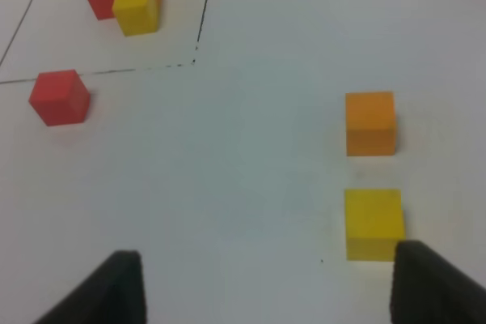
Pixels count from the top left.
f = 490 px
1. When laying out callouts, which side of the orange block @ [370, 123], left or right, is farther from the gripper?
right
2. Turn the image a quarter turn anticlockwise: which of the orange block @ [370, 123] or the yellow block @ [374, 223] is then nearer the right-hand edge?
the yellow block
